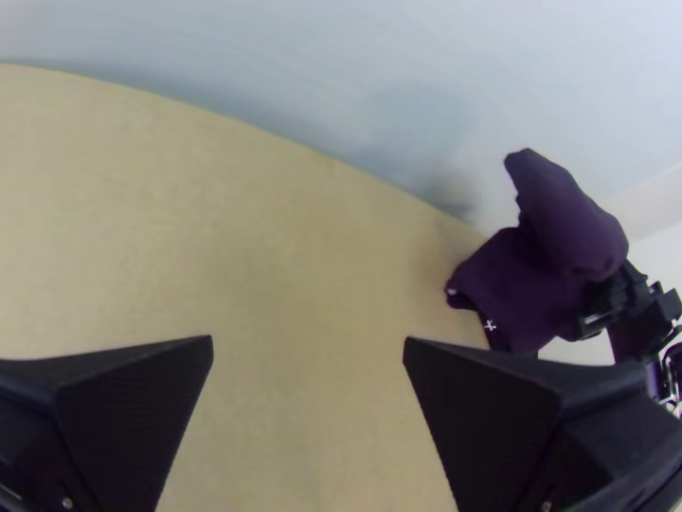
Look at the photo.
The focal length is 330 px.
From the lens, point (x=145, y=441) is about 5.8 cm away.
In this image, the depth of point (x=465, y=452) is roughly 7.0 cm.
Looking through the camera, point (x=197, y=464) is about 24.4 cm away.
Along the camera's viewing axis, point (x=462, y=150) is 58.1 cm out.
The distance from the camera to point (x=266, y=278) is 36.5 cm.
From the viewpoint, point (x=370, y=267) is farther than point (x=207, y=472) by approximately 23.8 cm.
